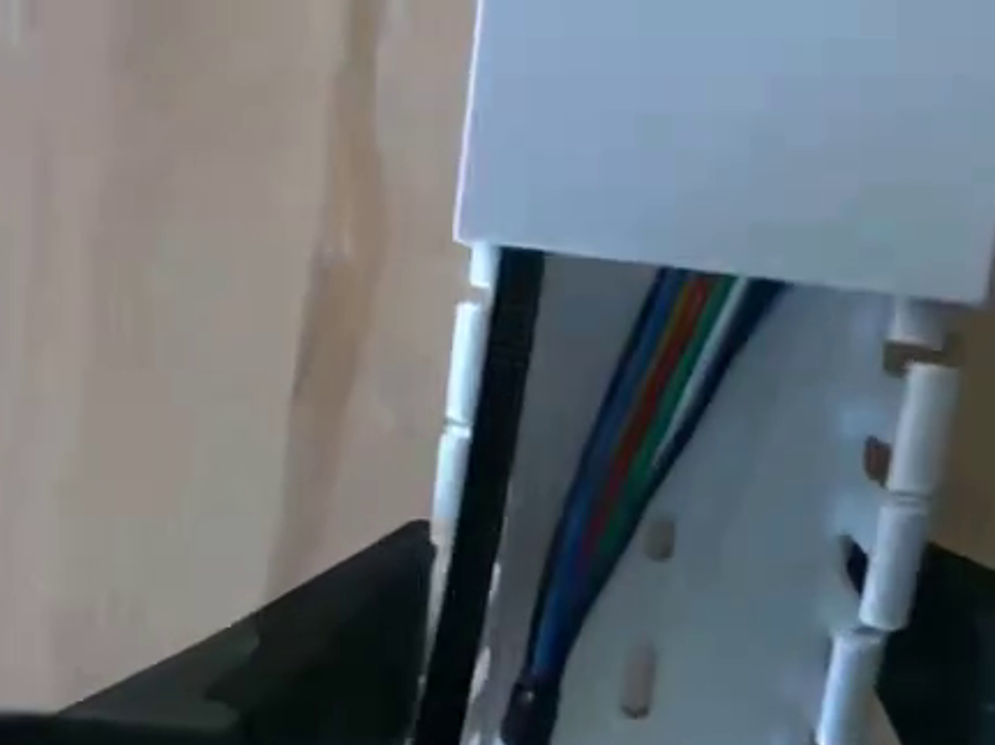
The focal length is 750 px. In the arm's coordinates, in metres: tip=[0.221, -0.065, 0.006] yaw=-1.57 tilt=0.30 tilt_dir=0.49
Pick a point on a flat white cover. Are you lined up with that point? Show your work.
Flat white cover: at (749, 139)
Spot straight below the gripper: (638, 551)
Error right in the image ≈ 0.013 m
Error up in the image ≈ 0.049 m
Image right, in the arm's axes = (cos(yaw), sin(yaw)) = (cos(-1.57), sin(-1.57)) = (0.001, -1.000)
Image up, in the arm's axes = (-sin(yaw), cos(yaw)) = (1.000, 0.001)
Move = error right × image right + error up × image up = 0.013 × (0.001, -1.000) + 0.049 × (1.000, 0.001) = (0.049, -0.013) m
Target = tip + move = (0.221, -0.065) + (0.049, -0.013) = (0.270, -0.078) m
Distance to move = √(0.049² + (-0.013)²) = 0.051 m
Lined up (within 0.02 m)? 0.051 ≥ 0.02, so no
